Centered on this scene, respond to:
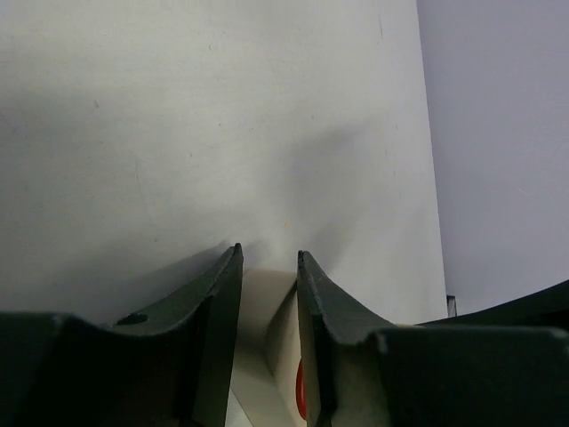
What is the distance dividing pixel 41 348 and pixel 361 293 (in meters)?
0.273

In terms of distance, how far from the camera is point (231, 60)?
6.05 inches

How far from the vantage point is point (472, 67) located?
1.982 ft

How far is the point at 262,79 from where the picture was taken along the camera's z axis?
174mm

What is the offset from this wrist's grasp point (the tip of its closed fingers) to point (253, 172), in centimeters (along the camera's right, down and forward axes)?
(-0.8, -3.9, 1.8)

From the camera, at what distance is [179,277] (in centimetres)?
12.8

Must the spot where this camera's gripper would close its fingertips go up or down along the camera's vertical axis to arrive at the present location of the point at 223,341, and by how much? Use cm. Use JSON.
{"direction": "down", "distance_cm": 1.8}

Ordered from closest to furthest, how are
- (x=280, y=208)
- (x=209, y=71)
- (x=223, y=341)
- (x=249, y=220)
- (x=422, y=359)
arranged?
1. (x=422, y=359)
2. (x=223, y=341)
3. (x=209, y=71)
4. (x=249, y=220)
5. (x=280, y=208)

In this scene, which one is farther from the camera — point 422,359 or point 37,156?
point 37,156

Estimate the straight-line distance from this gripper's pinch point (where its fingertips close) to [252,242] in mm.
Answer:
19

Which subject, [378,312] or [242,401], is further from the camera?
[378,312]

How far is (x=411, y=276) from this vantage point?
0.437 m

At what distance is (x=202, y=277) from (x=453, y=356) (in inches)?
3.38

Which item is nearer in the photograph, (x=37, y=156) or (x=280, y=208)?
(x=37, y=156)

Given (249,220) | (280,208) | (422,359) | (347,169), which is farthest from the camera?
(347,169)

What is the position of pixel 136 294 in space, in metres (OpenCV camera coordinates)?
(-0.048, 0.025, 0.113)

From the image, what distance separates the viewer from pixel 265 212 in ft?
0.572

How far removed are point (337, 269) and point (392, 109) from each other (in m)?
0.217

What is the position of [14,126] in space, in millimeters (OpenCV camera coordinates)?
(-66, -22, 84)

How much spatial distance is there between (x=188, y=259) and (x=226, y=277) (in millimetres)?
30

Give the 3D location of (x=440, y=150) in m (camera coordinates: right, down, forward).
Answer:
(0.309, -0.128, 0.680)

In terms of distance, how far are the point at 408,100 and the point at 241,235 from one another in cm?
37.4

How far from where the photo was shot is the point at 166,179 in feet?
0.404

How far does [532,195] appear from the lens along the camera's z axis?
62.7 centimetres

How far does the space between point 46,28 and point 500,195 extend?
0.736 metres

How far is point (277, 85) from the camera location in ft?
0.608

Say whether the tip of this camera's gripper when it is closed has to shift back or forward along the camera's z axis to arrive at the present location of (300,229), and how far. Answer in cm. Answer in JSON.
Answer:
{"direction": "forward", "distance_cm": 5.6}
